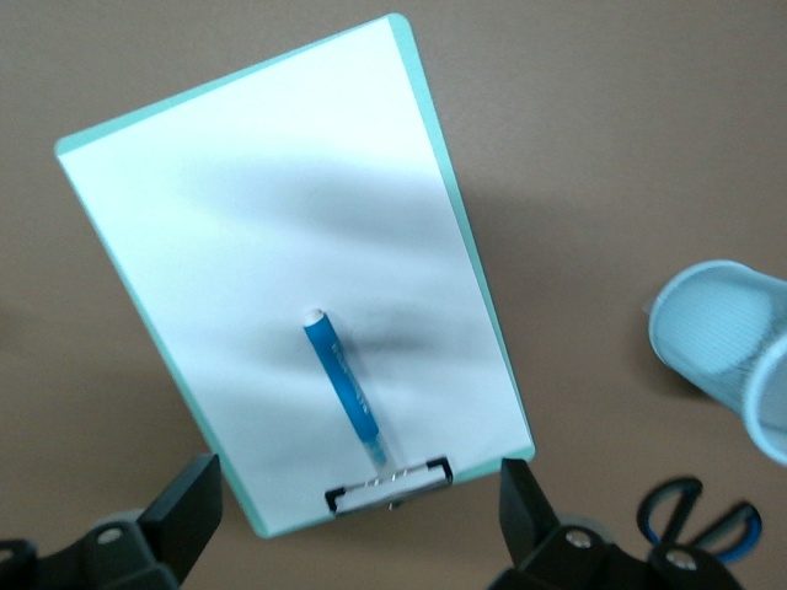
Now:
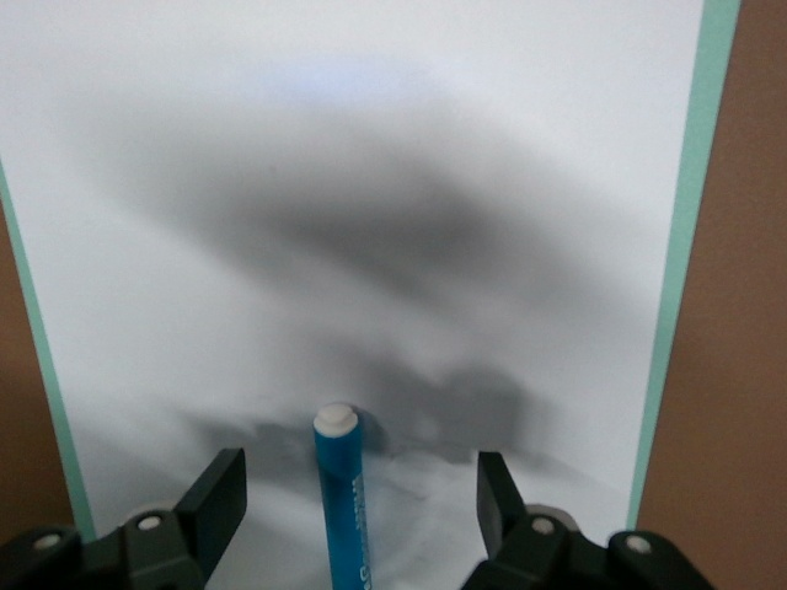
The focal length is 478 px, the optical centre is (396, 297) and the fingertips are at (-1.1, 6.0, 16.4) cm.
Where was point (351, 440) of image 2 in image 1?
[322, 325]
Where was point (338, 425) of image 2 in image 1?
[314, 320]
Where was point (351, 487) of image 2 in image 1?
[332, 350]
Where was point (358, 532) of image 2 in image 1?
[346, 374]
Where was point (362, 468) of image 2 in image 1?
[337, 339]
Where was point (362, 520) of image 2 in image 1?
[346, 366]
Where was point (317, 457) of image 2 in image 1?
[310, 340]
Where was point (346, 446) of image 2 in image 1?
[320, 329]
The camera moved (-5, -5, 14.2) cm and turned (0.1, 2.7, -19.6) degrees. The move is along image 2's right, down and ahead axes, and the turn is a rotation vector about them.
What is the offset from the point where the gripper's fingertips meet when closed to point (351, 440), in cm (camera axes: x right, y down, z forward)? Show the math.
Same point in image 1: (322, 325)
Lens distortion: small
Without the rotation = (322, 325) rotated by (-0.1, -2.7, 19.6) degrees = (294, 296)
Shift in y = 296 - 440 = -144 px
Pixels from centre = 296 - 297 = -1 px
Depth = (focal length * move down - pixels from centre * move ahead) / shift = (478 * (-5) - (-1) * 14.2) / (-144) = (-2390 - (-14.2)) / (-144) = -2375.8 / (-144) = 16.5 cm
Right of the camera = (x - centre x) * depth / focal length = (351 - 396) * 16.5 / 478 = -1.6 cm
Down from the camera = (y - centre y) * depth / focal length = (440 - 297) * 16.5 / 478 = 4.9 cm
Offset = (right, down, depth) - fingertips = (-1.6, 4.9, 16.5) - (-1.1, 6.0, 16.4) = (-0.5, -1.1, 0.1) cm
Would closing now pinch that exact spot? yes
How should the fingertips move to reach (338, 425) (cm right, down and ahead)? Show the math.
Same point in image 1: (314, 320)
Lens distortion: small
Without the rotation = (314, 320) rotated by (-0.1, -2.7, 19.6) degrees = (288, 288)
Shift in y = 288 - 425 = -137 px
Pixels from centre = 288 - 297 = -9 px
Depth = (focal length * move down - pixels from centre * move ahead) / shift = (478 * (-5) - (-9) * 14.2) / (-137) = (-2390 - (-127.8)) / (-137) = -2262.2 / (-137) = 16.5 cm
Right of the camera = (x - centre x) * depth / focal length = (338 - 396) * 16.5 / 478 = -2.0 cm
Down from the camera = (y - centre y) * depth / focal length = (425 - 297) * 16.5 / 478 = 4.4 cm
Offset = (right, down, depth) - fingertips = (-2.0, 4.4, 16.5) - (-1.1, 6.0, 16.4) = (-0.9, -1.6, 0.1) cm
Would closing now pinch that exact spot? maybe
